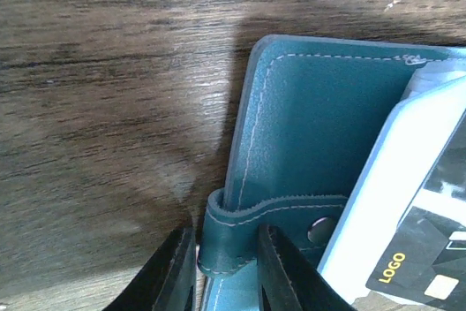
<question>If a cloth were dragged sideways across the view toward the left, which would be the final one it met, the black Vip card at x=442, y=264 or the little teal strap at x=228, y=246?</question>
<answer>the little teal strap</answer>
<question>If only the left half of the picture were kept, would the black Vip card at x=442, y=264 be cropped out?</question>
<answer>yes</answer>
